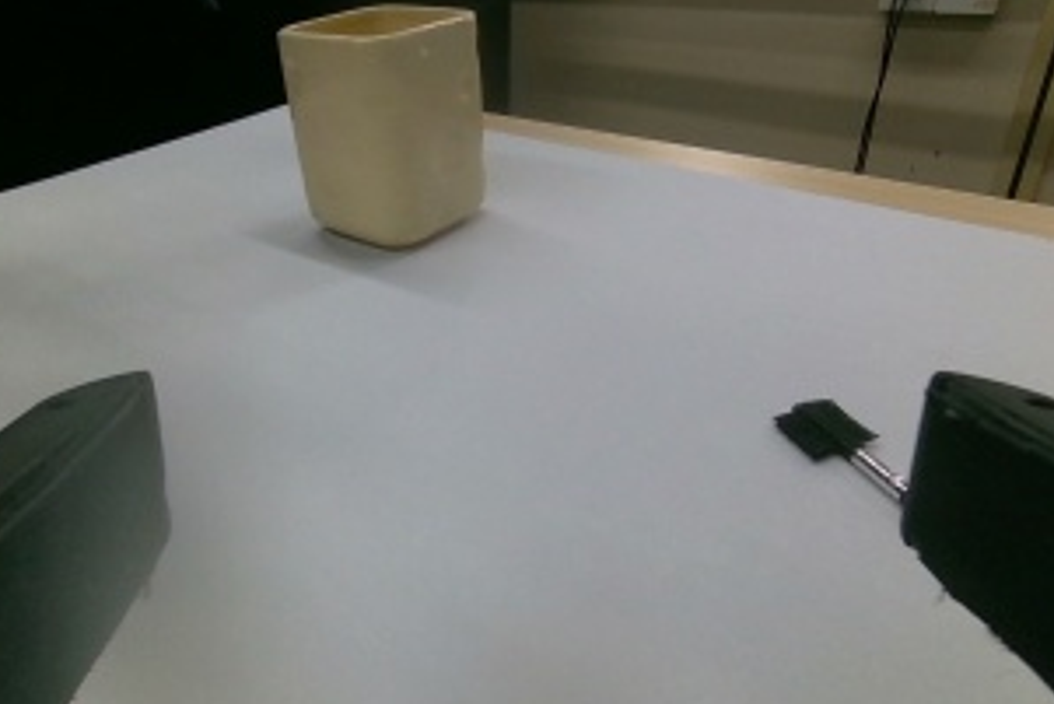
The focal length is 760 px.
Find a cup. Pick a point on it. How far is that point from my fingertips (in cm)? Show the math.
Where the fingertips would meet: at (524, 389), depth ≈ 11.2 cm
Cup: at (379, 61), depth ≈ 35.2 cm
Ahead = object depth - fingertip depth = 35.2 - 11.2 = 24.0 cm
Right of the fingertips ≈ -4.8 cm
Down from the fingertips ≈ -13.8 cm
Total distance = sqrt(ahead^2 + right^2 + down^2) = sqrt(24.0^2 + (-4.8)^2 + (-13.8)^2) = 28.1 cm
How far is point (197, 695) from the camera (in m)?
0.19
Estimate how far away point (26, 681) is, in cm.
6.3
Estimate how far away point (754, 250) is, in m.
0.38
